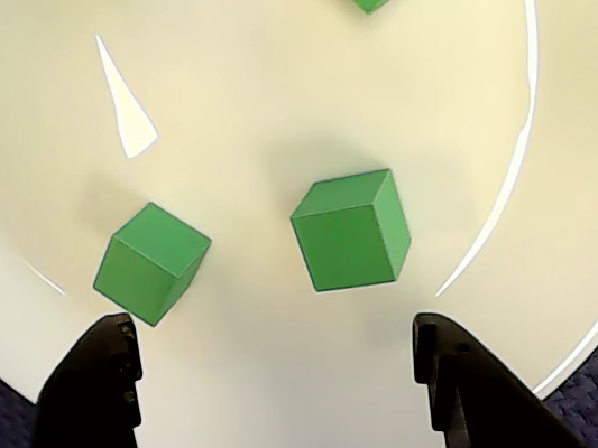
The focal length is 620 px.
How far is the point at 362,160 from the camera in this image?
6.54 inches

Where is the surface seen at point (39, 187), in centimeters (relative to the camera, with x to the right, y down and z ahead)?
(-8.5, -1.1, 18.5)

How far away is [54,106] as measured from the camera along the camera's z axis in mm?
172

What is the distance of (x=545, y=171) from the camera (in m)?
0.148

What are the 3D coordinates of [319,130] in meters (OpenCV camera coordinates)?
(0.005, -0.025, 0.166)

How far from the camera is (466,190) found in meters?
0.160

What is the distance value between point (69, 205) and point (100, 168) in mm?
18

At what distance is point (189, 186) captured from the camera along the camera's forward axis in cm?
17.9

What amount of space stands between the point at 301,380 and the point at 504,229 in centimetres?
7.9

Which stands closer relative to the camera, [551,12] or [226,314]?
[551,12]

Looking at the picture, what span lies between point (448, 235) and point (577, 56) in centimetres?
6.2

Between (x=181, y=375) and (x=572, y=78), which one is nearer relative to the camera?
(x=572, y=78)

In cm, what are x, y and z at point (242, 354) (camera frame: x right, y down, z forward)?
(-1.8, 4.2, 19.4)

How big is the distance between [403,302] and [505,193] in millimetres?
44

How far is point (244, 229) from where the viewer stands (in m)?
0.182

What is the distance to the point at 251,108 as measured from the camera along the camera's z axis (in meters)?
0.166

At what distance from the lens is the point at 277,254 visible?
0.183m

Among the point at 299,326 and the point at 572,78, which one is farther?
the point at 299,326

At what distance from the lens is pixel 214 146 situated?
6.79 inches

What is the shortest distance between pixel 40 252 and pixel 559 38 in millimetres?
174

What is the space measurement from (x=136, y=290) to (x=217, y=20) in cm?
7.7
